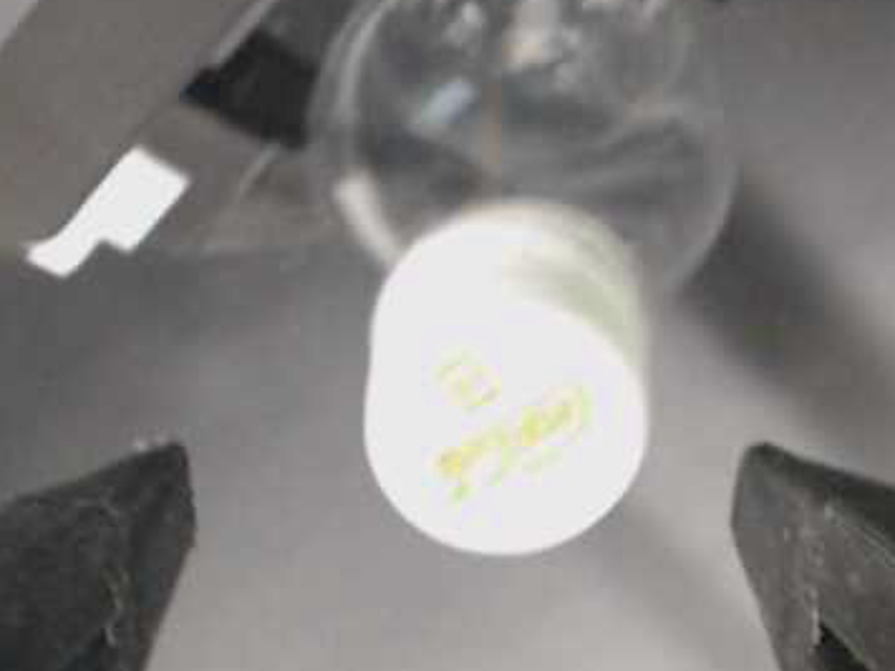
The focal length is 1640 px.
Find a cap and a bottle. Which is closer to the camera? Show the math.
Cap: at (508, 324), depth: about 17.7 cm
Bottle: at (520, 104), depth: about 22.9 cm
Compare the depths: 17.7 < 22.9
Answer: cap
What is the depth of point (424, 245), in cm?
19.3
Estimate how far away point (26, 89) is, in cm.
16.0
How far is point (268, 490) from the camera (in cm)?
42.8
